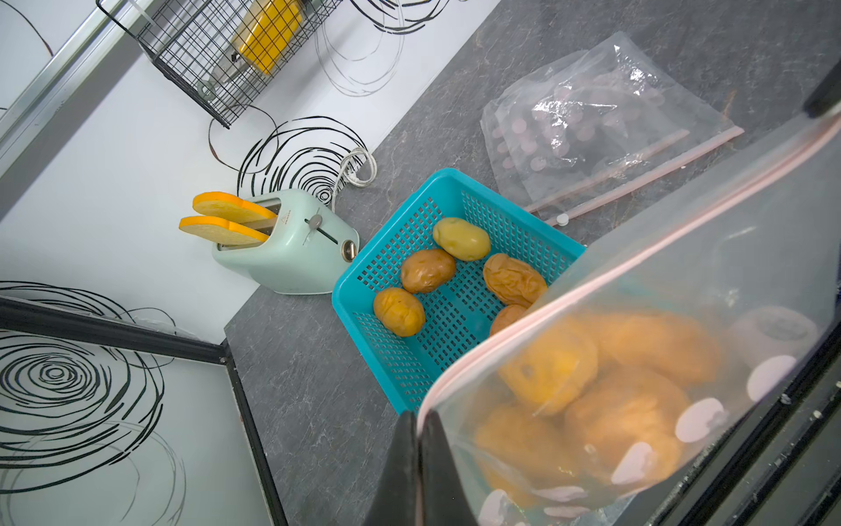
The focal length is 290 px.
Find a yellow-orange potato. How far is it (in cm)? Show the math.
Pixel: (427, 269)
Endpoints: (400, 273), (455, 268)
Size in pixels = sqrt((455 - 400)**2 + (273 - 268)**2) = 55 px
True size ~ 8.5 cm
Distance from the camera = focal length * true size / size in pixels = 290 * 8.5 / 55 = 44.8 cm
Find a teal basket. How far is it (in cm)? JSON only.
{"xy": [407, 362], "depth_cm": 41.6}
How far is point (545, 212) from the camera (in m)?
0.457
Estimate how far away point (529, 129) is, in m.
0.493
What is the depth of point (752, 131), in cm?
37.8
